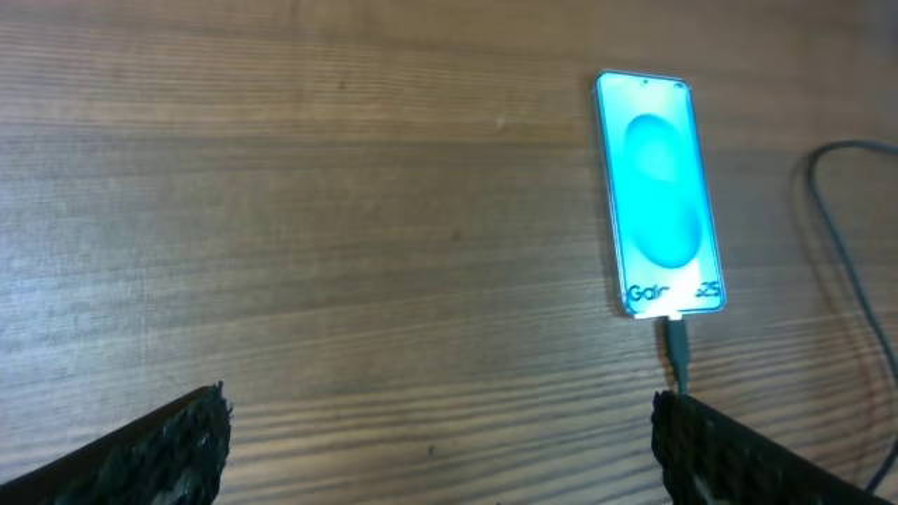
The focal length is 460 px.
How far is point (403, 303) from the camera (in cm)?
21.6
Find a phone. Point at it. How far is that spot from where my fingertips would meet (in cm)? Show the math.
Where the fingertips would meet: pixel (445, 414), depth ≈ 9.5 cm
Phone: pixel (660, 201), depth ≈ 26.7 cm
Ahead = object depth - fingertip depth = 26.7 - 9.5 = 17.2 cm
Right of the fingertips ≈ 12.5 cm
Down from the fingertips ≈ -6.5 cm
Straight-line distance = sqrt(ahead^2 + right^2 + down^2) = sqrt(17.2^2 + 12.5^2 + (-6.5)^2) = 22.2 cm
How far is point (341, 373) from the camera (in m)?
0.20
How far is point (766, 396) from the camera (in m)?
0.28
